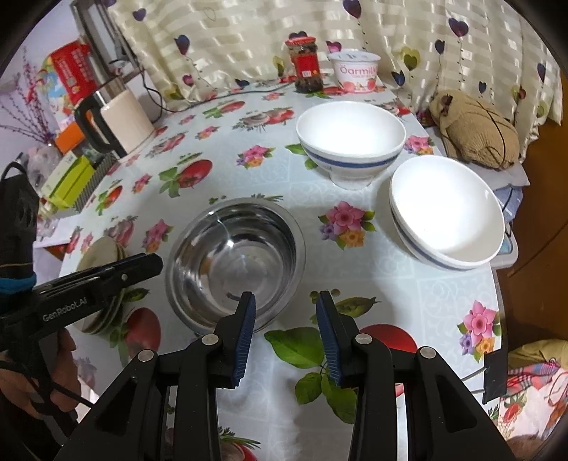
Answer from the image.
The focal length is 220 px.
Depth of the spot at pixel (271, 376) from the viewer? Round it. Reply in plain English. The distance from the camera to the spot at pixel (271, 376) is 6in.
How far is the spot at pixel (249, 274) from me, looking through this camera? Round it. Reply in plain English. From where the picture was taken, the spot at pixel (249, 274) is about 8in away.
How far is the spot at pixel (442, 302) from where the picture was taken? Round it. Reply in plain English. The camera sees the spot at pixel (442, 302) at a depth of 6in.
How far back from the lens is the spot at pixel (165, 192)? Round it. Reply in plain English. The distance from the camera to the spot at pixel (165, 192) comes out to 12in.
